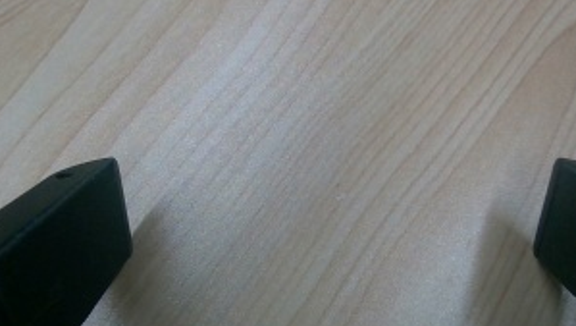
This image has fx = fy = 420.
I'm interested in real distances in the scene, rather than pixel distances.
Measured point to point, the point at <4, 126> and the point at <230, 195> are 6.2 cm apart.
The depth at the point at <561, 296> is 8.8 cm.
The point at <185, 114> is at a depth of 11.0 cm.
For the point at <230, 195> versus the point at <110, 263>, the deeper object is the point at <230, 195>.
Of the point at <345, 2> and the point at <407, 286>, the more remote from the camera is the point at <345, 2>.
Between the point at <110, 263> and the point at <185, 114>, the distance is 4.5 cm.
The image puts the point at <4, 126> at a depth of 11.0 cm.
